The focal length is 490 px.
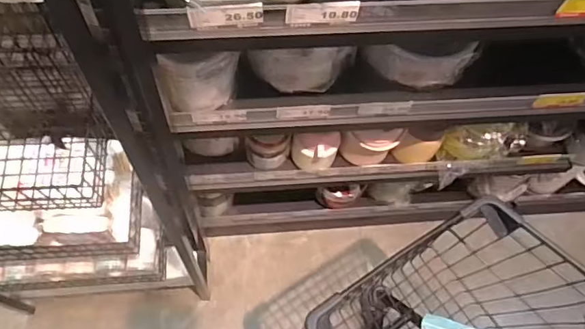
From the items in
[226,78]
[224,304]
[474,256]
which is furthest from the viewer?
[224,304]

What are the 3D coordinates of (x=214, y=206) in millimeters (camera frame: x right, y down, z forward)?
(-204, 106, 1258)

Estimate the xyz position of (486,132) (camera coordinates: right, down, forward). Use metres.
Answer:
(0.387, -0.066, 0.990)

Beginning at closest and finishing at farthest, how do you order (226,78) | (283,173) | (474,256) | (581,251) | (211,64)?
(211,64)
(226,78)
(474,256)
(283,173)
(581,251)

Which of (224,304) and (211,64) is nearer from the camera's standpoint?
(211,64)

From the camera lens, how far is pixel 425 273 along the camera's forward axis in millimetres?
957

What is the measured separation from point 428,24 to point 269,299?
923mm

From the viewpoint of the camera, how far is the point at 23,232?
2.144 ft

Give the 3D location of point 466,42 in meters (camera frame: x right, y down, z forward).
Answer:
(0.278, -0.198, 0.785)

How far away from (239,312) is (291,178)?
0.479m

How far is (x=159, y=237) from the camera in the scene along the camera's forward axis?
0.970 metres

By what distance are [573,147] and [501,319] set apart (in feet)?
1.689

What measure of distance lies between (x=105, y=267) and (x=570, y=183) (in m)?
1.143

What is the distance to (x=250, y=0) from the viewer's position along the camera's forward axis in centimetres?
57.4

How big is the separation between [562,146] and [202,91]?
869mm

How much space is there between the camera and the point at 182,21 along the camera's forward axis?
58.5cm

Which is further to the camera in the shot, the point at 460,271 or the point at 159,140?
the point at 460,271

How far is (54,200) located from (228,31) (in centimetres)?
29.4

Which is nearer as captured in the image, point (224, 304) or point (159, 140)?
point (159, 140)

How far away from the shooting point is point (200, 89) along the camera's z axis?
0.753 meters

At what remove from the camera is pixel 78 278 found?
901mm

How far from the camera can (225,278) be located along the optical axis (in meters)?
1.350

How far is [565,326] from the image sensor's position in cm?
78.6
